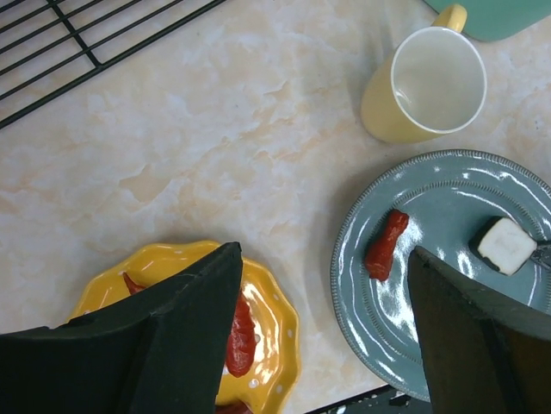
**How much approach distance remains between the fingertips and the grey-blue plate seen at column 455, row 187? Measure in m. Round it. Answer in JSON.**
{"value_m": 0.15}

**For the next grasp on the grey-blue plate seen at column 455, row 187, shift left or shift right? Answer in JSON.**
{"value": "right"}

